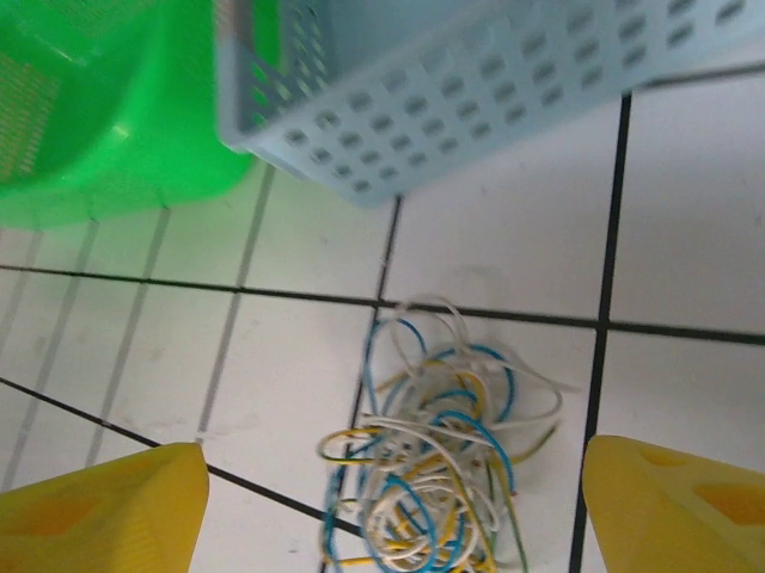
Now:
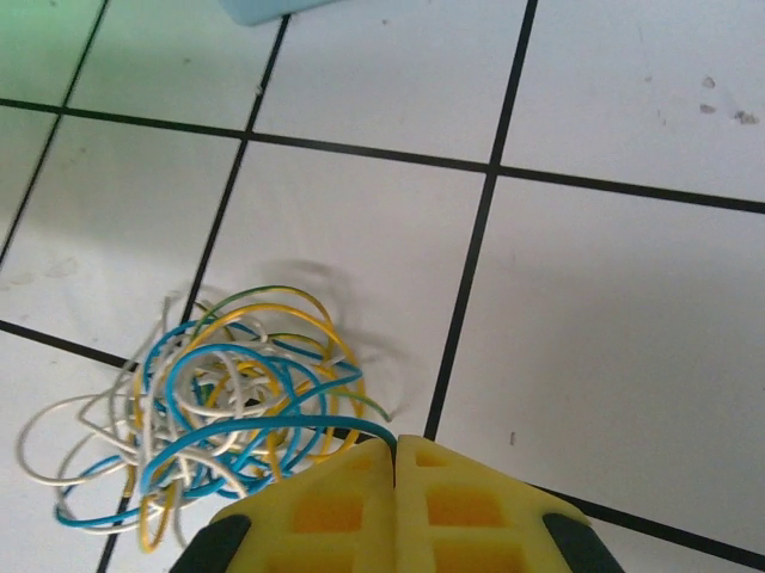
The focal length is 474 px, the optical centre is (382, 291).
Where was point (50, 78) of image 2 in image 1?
[225, 262]
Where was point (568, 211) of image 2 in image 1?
[682, 361]
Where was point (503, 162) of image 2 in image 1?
[610, 315]
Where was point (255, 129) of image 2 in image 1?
[384, 297]
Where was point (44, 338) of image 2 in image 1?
[242, 480]
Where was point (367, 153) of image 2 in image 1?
[482, 313]
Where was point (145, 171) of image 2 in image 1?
[303, 337]
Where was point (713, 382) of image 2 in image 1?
out of view
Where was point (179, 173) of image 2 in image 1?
[329, 338]
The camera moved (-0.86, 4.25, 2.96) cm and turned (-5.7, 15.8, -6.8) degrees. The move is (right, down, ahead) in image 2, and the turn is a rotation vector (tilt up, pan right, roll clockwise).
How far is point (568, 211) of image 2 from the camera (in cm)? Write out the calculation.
Same point in image 1: (682, 361)
Lens distortion: small
With the camera's turn undone = (682, 361) rotated by (5.7, -15.8, 6.8) degrees = (515, 331)
Disparity in y = 331 - 211 = 120 px
Pixels from centre = 331 - 291 = 40 px
Depth = (focal length · move down - pixels from centre · move ahead) / disparity = (474 · 4.25 - 40 · 2.96) / 120 = (2014.5 - 118.4) / 120 = 1896.1 / 120 = 15.8 cm
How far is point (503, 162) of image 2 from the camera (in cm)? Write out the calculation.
Same point in image 1: (610, 315)
Lens distortion: small
With the camera's turn undone = (610, 315) rotated by (5.7, -15.8, 6.8) degrees = (463, 285)
Disparity in y = 285 - 162 = 123 px
Pixels from centre = 285 - 291 = -6 px
Depth = (focal length · move down - pixels from centre · move ahead) / disparity = (474 · 4.25 - (-6) · 2.96) / 123 = (2014.5 - (-17.76)) / 123 = 2032.26 / 123 = 16.5 cm
